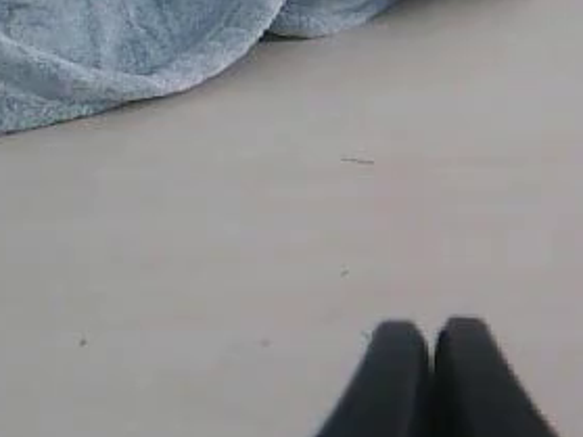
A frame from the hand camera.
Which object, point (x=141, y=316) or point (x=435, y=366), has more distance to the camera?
Point (x=141, y=316) is more distant.
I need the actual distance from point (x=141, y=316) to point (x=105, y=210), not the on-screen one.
Best guess: 0.085 m.
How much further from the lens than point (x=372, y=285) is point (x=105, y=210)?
About 0.090 m.
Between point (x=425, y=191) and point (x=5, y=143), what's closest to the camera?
Point (x=425, y=191) is closest.
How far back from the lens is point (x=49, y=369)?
It's 0.420 m away.
